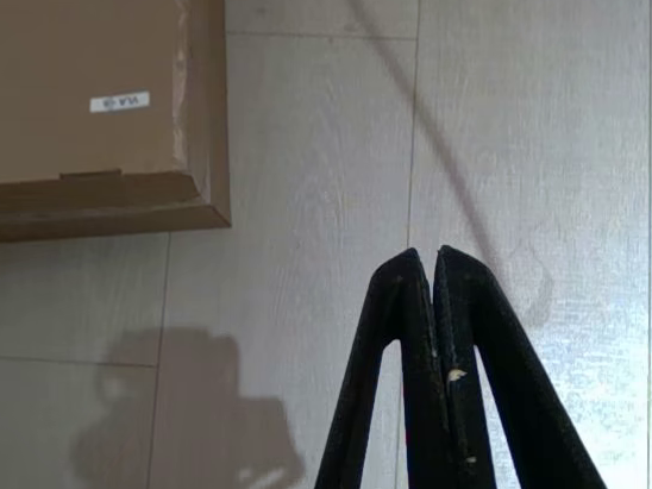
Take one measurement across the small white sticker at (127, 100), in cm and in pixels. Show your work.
Actual span: about 4.1 cm
Opposite edges: (89, 106), (149, 98)
Span in the image = sqrt((149 - 89)^2 + (106 - 98)^2) = 61 px
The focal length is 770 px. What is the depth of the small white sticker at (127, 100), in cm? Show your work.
Depth = focal length * actual span / span in the image = 770 * 4.1 / 61 = 51.8 cm
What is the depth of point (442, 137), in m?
0.652
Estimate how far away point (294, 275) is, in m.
0.646
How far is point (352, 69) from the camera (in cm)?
66.3
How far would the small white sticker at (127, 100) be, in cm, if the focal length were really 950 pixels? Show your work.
Depth = focal length * actual span / span in the image = 950 * 4.1 / 61 = 63.9 cm
